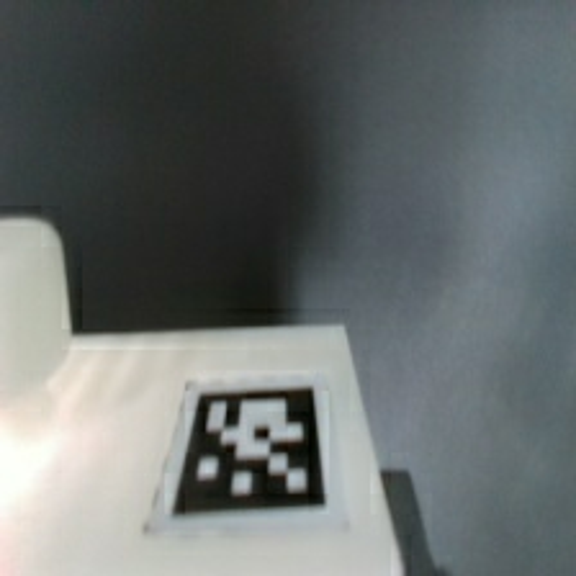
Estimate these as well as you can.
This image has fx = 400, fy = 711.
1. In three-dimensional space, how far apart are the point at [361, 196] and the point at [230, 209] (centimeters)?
Somewhere around 3.4 cm.
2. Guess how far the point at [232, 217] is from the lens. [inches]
Approximately 4.1 in.
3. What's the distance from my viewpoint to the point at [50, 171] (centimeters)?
About 9.9 cm.
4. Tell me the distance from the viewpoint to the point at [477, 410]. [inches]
It's roughly 4.6 in from the lens.
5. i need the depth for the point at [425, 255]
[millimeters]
Approximately 108 mm.
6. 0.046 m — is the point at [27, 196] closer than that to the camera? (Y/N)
N
